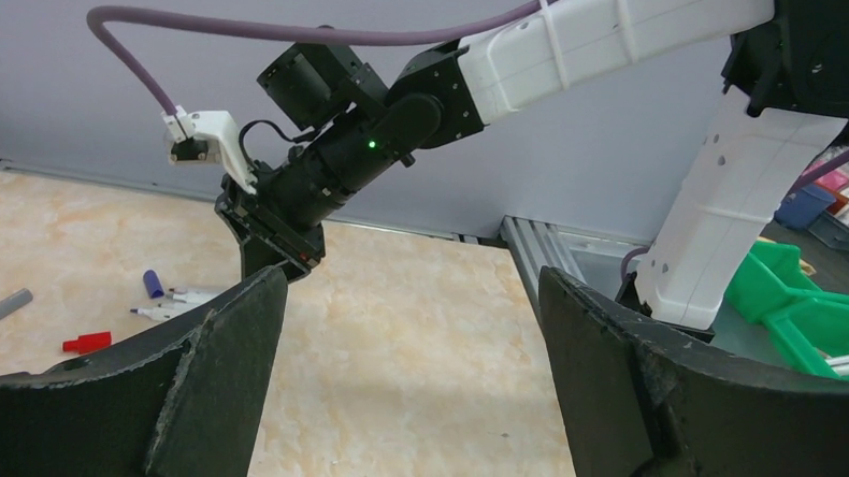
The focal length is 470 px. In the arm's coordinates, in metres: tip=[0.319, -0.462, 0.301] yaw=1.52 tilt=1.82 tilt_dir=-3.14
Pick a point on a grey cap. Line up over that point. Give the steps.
Grey cap: at (10, 303)
Spot straight below the gripper: below the image
Gap right in the image: about -0.299 m
Gap up in the image: about 0.170 m
Image right, in the arm's axes = (cos(yaw), sin(yaw)) = (cos(1.52), sin(1.52)) = (0.051, 0.999)
Image up, in the arm's axes = (-sin(yaw), cos(yaw)) = (-0.999, 0.051)
Move = gap right * image right + gap up * image up = -0.299 * (0.051, 0.999) + 0.170 * (-0.999, 0.051) = (-0.185, -0.290) m
New position = tip + move = (0.319, -0.462) + (-0.185, -0.290) = (0.134, -0.752) m
Length of the move = sqrt((-0.185)^2 + (-0.290)^2) = 0.344 m
Lined up to begin with (within 0.02 m)? 0.344 >= 0.02, so no
